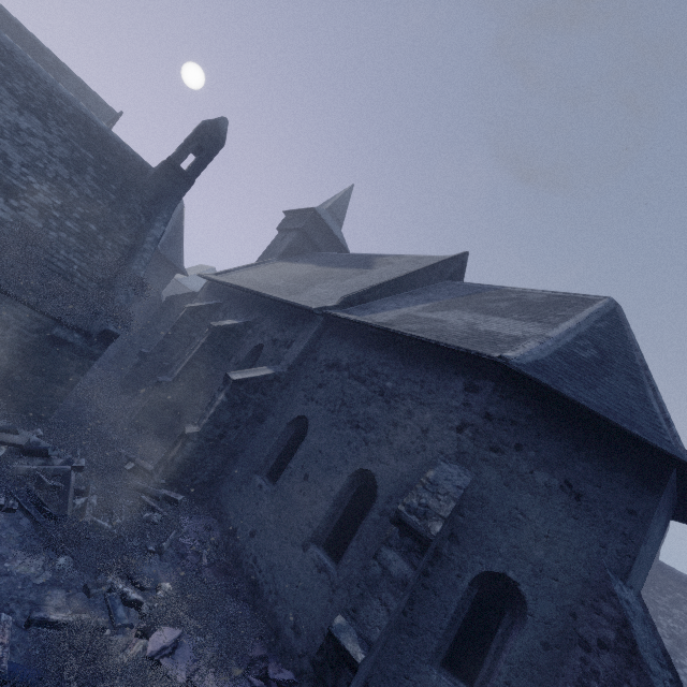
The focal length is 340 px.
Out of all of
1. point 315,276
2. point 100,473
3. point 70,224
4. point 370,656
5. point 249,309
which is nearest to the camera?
point 370,656

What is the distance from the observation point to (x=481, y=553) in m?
6.07

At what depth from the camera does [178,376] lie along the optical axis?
1312 cm

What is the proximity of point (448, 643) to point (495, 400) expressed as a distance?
425 cm

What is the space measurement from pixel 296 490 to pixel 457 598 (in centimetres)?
408

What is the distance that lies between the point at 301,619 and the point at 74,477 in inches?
223

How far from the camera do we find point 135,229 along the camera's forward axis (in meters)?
12.5

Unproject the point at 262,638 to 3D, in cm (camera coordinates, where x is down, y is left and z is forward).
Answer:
(591, 163, 689)

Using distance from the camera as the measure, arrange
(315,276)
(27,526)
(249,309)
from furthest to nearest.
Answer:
(315,276) → (249,309) → (27,526)

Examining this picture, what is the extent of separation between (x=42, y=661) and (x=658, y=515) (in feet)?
32.4

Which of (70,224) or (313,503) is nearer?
(313,503)

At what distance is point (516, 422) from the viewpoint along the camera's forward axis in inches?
260

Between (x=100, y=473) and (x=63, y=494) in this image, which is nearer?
(x=63, y=494)

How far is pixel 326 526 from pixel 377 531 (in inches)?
57.9

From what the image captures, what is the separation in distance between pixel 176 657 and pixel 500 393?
279 inches

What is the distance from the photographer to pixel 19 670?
412cm

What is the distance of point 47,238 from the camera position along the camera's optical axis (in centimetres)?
970

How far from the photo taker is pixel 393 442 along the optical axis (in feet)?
24.6

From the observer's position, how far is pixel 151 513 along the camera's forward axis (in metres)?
8.12

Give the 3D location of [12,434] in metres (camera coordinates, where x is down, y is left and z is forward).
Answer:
(2.00, 7.31, 7.59)

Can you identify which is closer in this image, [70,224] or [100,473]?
[100,473]

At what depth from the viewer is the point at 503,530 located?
614cm

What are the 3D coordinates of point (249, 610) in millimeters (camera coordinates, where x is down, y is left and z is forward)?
(5757, 2027, 7414)
